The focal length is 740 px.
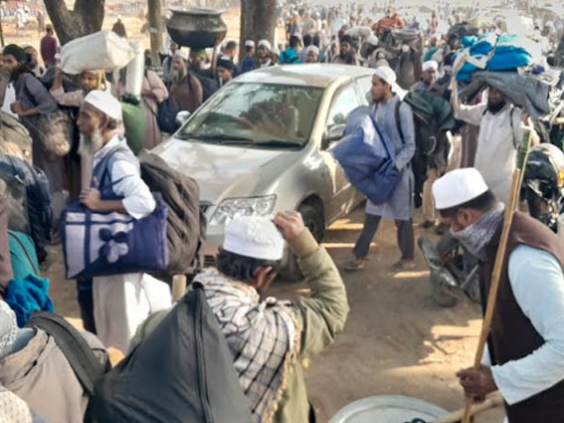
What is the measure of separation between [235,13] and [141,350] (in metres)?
61.3

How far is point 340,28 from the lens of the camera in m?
21.2

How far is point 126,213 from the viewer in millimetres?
4181

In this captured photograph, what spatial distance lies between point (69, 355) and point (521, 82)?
5076 millimetres

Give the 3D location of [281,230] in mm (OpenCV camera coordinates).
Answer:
(-4, 78, 3043)

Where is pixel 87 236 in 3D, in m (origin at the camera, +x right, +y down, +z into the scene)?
(-1.11, 0.14, 4.18)

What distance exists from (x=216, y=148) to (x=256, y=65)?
747cm

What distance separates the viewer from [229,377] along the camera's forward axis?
227 cm

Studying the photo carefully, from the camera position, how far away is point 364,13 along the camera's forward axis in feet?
125

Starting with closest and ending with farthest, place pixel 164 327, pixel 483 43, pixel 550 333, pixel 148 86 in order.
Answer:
pixel 164 327
pixel 550 333
pixel 483 43
pixel 148 86

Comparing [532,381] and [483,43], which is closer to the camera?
[532,381]

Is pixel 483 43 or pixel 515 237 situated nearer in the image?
pixel 515 237

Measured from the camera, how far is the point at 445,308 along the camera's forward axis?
6418mm

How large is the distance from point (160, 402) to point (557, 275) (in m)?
1.53

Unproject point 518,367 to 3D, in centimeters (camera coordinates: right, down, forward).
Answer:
(91, 60, 285)

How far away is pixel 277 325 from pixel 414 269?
4690 mm

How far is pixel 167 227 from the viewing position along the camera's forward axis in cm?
435

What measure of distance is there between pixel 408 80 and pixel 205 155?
8.51 meters

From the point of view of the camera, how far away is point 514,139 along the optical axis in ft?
20.4

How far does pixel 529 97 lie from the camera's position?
6.17 meters

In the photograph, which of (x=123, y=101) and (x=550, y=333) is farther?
(x=123, y=101)

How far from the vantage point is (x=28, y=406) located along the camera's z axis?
1622 mm

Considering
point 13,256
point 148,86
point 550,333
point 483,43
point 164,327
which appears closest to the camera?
point 164,327
